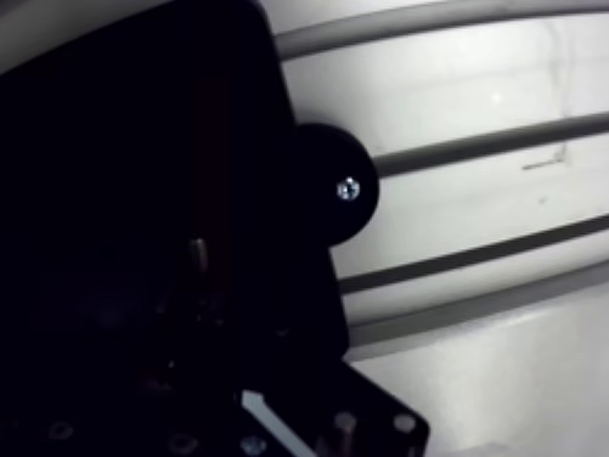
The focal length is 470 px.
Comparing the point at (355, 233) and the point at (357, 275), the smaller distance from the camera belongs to the point at (355, 233).
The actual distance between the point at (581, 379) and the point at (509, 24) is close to 0.201 m.
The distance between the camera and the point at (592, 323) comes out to 0.202 m.
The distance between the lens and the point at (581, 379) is 0.225 m.
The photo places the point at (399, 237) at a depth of 0.181 m.
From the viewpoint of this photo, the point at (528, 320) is 0.197 m away.
